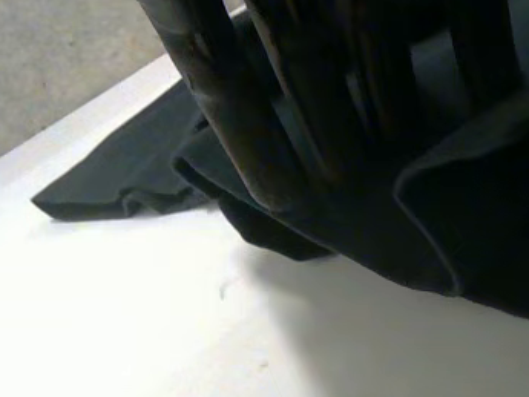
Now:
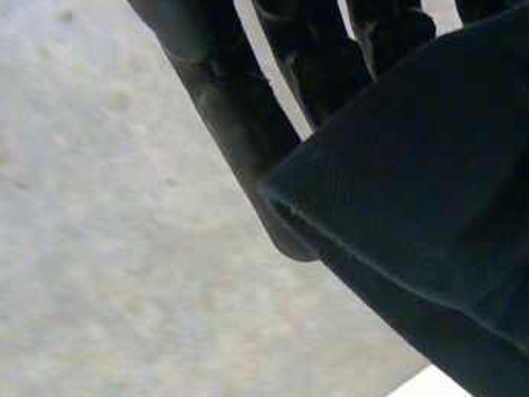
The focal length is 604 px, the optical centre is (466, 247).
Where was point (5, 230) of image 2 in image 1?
out of view
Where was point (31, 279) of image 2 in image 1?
out of view
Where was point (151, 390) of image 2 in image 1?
out of view
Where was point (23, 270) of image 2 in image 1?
out of view
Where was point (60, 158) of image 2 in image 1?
out of view
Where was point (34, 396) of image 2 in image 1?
out of view
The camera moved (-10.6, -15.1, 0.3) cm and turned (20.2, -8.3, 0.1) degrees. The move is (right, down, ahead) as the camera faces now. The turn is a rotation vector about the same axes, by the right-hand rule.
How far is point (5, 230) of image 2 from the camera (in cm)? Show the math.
In image 1: out of view, so can't triangulate
Depth ≈ 53.6 cm
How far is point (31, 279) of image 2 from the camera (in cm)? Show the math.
In image 1: out of view, so can't triangulate
Depth ≈ 54.6 cm
